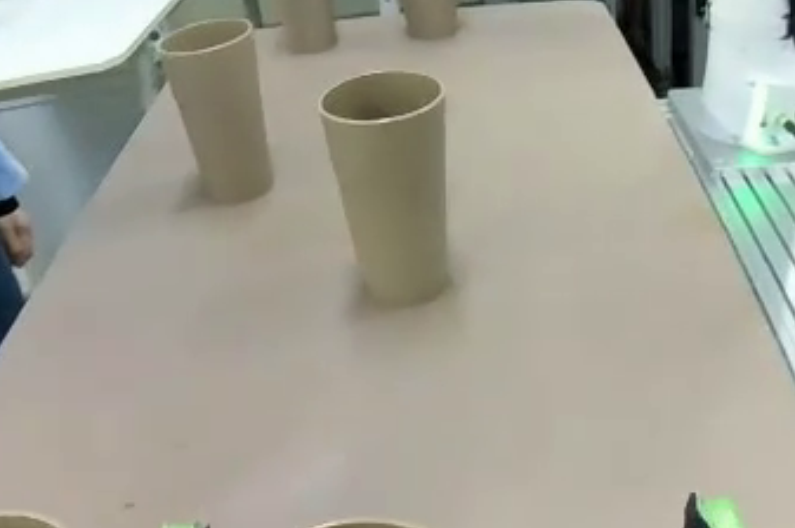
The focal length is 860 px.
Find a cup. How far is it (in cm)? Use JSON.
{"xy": [211, 69], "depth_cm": 72.2}
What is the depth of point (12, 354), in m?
0.66
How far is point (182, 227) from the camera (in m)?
0.78
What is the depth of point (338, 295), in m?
0.66
